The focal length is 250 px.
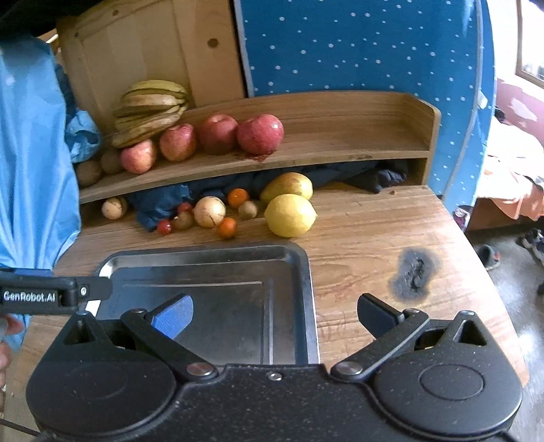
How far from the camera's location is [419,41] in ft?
0.957

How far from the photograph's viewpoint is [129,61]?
32.5 centimetres

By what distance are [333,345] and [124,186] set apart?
15.62 inches

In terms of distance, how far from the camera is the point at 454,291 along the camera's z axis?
0.244 m

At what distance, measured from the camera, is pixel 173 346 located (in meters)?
0.065

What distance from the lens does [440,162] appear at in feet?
1.459

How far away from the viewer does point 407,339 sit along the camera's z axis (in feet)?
0.222

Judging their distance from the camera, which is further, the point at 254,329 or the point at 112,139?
the point at 112,139

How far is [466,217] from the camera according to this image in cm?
50.0

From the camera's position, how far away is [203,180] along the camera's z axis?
1.253ft

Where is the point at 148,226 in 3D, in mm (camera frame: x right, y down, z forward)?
(-210, -12, 382)

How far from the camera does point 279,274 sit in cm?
29.9

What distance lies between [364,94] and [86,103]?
54.8cm

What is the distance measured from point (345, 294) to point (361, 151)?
0.721 ft

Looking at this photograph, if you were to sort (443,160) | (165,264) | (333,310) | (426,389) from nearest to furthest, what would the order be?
(426,389) < (333,310) < (165,264) < (443,160)

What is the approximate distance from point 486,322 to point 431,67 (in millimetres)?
416

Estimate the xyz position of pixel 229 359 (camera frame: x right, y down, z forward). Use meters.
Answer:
(-0.046, 0.126, 0.230)

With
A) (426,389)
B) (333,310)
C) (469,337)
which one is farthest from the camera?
(333,310)

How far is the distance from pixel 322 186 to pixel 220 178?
0.549ft

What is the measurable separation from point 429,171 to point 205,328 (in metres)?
0.418

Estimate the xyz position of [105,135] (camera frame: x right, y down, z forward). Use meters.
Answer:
(-0.346, -0.202, 0.405)

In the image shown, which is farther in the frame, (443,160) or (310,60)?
(443,160)
